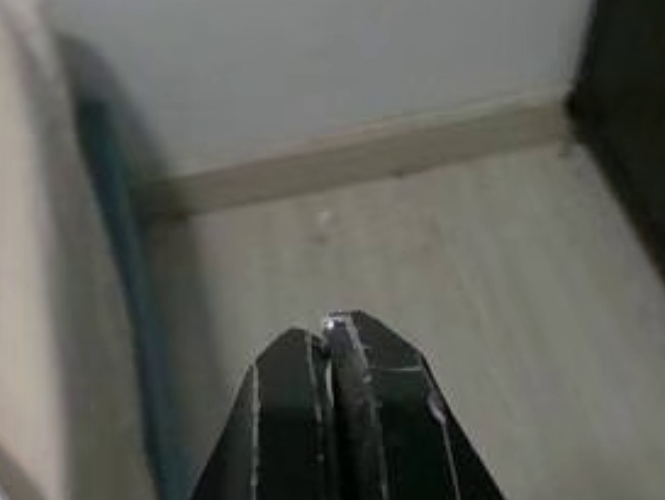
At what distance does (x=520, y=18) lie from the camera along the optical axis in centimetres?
99.1

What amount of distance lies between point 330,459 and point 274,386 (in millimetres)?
10

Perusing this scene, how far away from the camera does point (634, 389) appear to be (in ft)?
3.163

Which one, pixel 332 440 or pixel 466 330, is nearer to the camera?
pixel 332 440

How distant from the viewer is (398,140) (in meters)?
1.077

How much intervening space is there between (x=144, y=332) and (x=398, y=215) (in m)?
0.362

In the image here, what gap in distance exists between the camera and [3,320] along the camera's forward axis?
57.7 centimetres

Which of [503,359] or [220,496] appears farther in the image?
[503,359]

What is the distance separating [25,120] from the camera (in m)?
0.694

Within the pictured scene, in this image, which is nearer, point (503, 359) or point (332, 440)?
point (332, 440)

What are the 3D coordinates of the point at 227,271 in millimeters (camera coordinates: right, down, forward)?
(-109, 25, 1053)

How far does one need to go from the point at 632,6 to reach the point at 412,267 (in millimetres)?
329

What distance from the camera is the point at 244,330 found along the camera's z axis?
101.0cm

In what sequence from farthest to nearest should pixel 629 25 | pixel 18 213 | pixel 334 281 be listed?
1. pixel 334 281
2. pixel 629 25
3. pixel 18 213

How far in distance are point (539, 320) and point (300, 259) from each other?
0.250m

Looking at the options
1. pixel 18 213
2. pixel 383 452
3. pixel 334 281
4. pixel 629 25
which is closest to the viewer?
pixel 383 452

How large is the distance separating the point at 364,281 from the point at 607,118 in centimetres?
28.9

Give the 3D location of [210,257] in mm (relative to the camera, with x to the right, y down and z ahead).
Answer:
(-128, 10, 1065)

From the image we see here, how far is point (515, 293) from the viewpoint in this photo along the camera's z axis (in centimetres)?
102.8

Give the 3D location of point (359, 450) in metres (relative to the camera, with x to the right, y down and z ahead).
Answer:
(0.002, 0.016, 0.081)

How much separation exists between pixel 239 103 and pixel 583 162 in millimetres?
396

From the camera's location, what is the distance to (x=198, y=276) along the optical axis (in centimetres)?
105.0

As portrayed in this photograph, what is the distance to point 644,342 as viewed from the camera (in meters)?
0.994
